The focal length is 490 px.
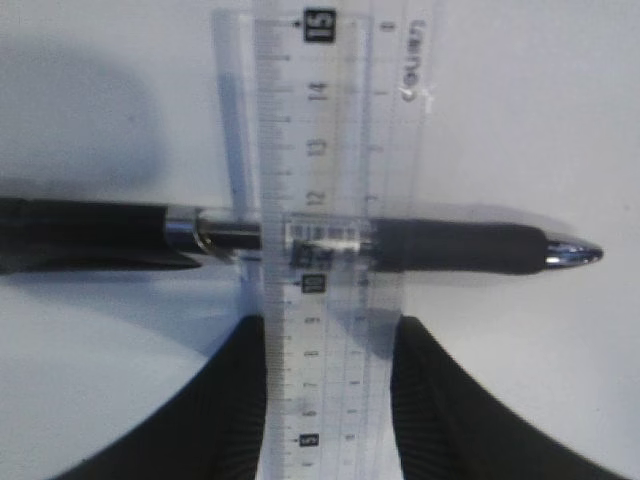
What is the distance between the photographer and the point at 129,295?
0.361ft

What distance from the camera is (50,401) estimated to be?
120 millimetres

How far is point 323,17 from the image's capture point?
0.279 ft

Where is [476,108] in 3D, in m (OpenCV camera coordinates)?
(0.032, -0.023, 0.100)

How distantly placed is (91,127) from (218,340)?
56 mm

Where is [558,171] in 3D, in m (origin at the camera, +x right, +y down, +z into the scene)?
(0.052, -0.011, 0.109)

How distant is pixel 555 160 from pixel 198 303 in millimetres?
85

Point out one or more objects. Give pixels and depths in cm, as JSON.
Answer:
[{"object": "ruler", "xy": [335, 150], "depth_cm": 9.4}, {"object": "pen", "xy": [449, 248], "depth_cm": 10.5}]

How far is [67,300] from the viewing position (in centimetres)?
10.8

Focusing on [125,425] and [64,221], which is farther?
[125,425]

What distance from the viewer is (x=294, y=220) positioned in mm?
98

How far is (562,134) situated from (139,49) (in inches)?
3.37

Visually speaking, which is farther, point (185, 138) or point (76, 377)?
point (76, 377)

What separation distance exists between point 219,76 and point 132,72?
15 mm

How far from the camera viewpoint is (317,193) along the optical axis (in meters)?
0.097

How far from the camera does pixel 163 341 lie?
0.116 meters

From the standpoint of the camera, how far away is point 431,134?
101 mm

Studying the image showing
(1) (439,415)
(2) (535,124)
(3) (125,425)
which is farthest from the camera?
(3) (125,425)
